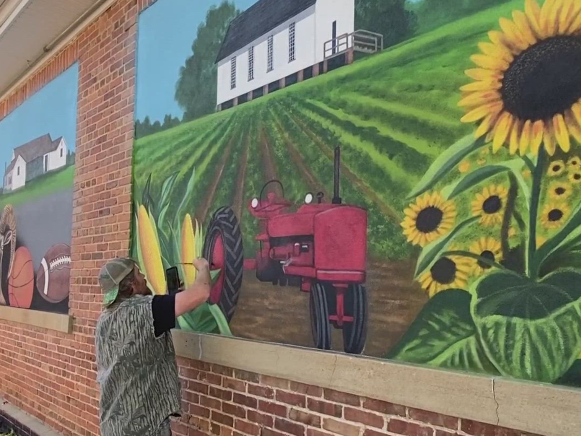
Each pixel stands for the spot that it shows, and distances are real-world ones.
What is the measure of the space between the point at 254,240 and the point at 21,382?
17.5 feet

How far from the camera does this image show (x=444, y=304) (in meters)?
2.43

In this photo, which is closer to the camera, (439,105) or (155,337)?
(439,105)

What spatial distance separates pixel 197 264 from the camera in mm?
3783

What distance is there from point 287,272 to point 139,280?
1.16 metres

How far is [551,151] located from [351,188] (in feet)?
3.62

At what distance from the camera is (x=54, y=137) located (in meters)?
6.86

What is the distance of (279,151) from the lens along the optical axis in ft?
11.4

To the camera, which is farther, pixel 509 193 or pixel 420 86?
pixel 420 86

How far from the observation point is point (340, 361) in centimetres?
286

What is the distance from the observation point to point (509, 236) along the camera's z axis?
7.26ft

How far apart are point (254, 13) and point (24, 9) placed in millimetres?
3560

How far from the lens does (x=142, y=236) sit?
15.8 feet

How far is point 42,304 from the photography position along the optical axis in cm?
673

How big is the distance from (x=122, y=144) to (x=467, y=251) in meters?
3.82

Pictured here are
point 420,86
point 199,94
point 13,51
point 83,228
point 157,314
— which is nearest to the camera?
point 420,86

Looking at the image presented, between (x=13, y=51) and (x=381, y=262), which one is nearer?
(x=381, y=262)

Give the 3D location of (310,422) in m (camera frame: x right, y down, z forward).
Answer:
(0.12, 1.17, 3.05)

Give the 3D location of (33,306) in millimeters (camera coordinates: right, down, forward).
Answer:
(-3306, 1141, 7035)

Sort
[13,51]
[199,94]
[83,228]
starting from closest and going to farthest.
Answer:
[199,94] → [83,228] → [13,51]

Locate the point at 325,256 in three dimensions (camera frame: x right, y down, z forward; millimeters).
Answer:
(204, 221, 3059)

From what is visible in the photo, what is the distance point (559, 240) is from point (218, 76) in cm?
286

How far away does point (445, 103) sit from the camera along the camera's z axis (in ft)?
8.20
